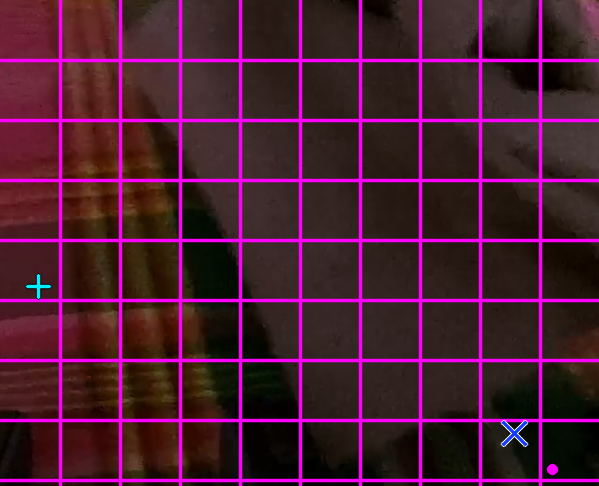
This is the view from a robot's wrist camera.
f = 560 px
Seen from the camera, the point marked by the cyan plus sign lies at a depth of 5.3 inches.
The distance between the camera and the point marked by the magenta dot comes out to 5.4 inches.
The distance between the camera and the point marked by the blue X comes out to 5.6 inches.
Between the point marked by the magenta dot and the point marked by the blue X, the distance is 0.6 inches.
